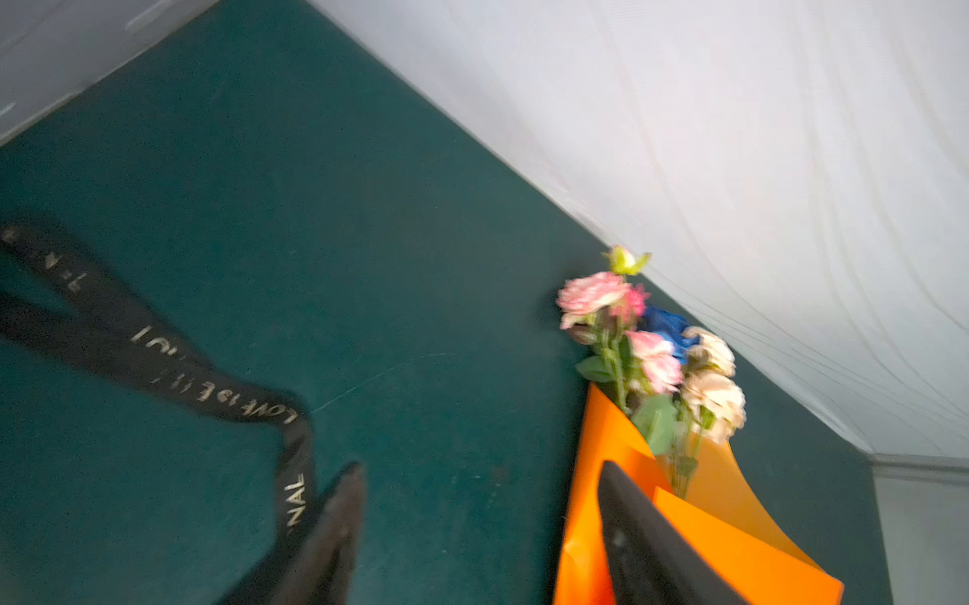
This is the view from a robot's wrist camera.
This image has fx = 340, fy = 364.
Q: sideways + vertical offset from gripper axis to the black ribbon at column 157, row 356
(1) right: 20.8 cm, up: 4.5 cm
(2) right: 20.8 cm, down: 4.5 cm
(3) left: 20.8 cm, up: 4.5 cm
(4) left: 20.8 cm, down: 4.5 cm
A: (4) left: 20.8 cm, down: 4.5 cm
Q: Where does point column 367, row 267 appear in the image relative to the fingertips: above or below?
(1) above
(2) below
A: (1) above
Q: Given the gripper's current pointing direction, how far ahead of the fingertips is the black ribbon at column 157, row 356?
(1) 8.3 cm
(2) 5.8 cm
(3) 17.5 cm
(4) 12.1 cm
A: (4) 12.1 cm
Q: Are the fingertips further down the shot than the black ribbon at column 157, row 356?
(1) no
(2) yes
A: (2) yes
